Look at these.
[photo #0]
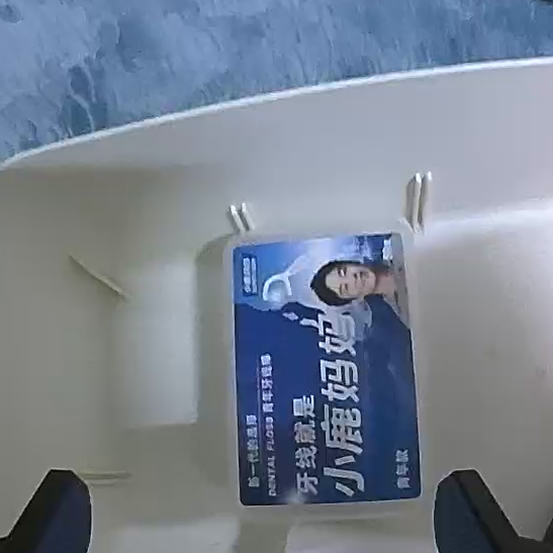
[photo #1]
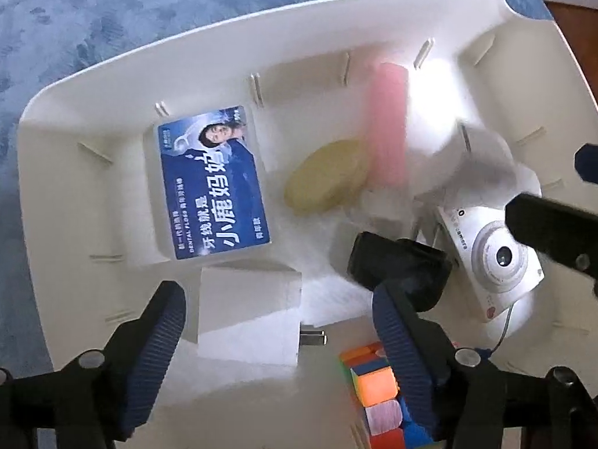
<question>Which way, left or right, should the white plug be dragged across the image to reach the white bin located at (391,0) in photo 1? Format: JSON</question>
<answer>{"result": "right"}</answer>
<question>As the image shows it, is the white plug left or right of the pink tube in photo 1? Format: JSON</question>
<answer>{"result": "left"}</answer>
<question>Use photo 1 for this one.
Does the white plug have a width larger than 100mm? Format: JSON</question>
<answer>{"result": false}</answer>
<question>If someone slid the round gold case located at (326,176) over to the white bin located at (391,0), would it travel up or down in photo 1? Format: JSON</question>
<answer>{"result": "up"}</answer>
